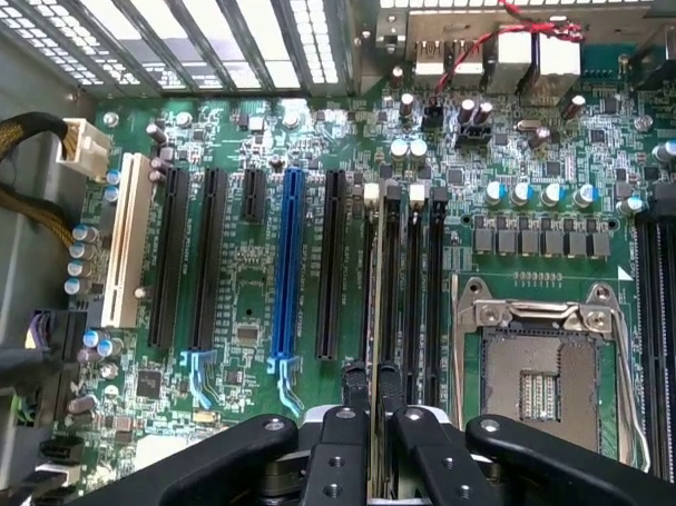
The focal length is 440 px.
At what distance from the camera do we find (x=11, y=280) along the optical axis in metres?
0.197

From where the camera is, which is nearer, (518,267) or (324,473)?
(324,473)

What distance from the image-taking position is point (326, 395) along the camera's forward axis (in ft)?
0.664

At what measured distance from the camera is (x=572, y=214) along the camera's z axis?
8.05 inches

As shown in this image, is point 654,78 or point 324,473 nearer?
point 324,473

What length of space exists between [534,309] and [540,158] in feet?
0.239

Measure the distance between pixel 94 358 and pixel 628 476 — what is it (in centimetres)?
21.5

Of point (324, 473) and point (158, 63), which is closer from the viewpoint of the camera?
point (324, 473)

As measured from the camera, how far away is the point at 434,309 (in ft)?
0.661

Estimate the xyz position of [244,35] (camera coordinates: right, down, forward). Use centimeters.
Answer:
(-3.9, -9.2, 18.3)

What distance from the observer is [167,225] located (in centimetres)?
21.5

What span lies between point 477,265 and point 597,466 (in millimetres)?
128

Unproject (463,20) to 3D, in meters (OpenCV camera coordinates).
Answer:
(0.055, -0.102, 0.193)

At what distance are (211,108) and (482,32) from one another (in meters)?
0.139

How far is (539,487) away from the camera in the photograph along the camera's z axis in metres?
0.089

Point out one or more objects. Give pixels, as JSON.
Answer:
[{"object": "long thin green ram stick", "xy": [378, 298]}]

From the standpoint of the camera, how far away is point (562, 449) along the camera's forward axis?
0.294ft

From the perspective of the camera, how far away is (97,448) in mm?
209
